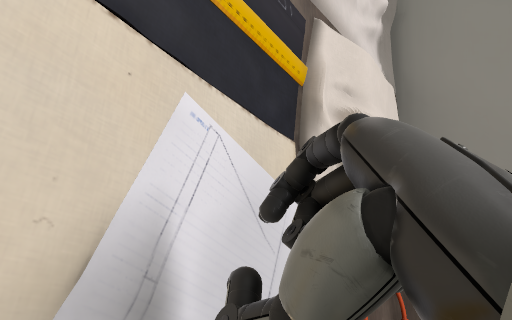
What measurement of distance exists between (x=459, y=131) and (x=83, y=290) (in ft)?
2.168

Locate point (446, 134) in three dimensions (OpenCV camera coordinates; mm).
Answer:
(360, -48, 632)

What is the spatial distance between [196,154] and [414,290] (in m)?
0.186

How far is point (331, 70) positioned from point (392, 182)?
357mm

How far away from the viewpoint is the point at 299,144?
0.350 m

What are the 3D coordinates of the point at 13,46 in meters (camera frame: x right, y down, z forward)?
(-0.113, -0.053, 0.156)

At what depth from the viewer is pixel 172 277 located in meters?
0.195

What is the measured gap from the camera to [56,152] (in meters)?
0.161

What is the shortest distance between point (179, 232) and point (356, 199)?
151 millimetres

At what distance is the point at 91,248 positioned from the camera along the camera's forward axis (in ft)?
0.540

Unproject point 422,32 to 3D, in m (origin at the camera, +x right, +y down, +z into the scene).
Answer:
(0.365, -0.280, 0.734)

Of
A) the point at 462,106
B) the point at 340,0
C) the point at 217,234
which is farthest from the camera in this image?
the point at 462,106

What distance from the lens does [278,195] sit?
0.153m

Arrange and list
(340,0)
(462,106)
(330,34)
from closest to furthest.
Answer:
(330,34)
(340,0)
(462,106)

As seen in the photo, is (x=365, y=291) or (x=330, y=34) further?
(x=330, y=34)

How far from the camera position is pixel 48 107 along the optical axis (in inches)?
6.39

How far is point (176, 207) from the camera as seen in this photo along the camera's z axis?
0.209m

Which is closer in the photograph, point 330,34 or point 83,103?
point 83,103

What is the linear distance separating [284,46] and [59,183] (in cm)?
27.1

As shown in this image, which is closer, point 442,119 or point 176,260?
point 176,260

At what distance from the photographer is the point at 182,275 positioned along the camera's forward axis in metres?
0.201

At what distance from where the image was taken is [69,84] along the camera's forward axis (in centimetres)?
17.2

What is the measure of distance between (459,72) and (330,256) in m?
0.719
